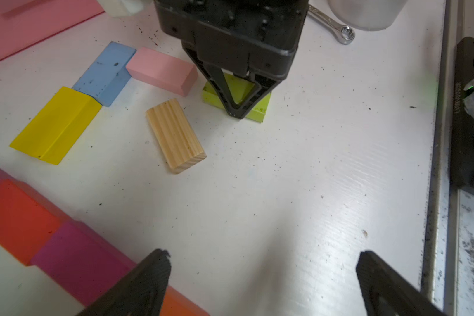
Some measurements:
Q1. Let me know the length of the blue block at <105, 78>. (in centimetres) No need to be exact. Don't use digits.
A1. six centimetres

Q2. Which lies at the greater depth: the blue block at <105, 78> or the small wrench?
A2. the small wrench

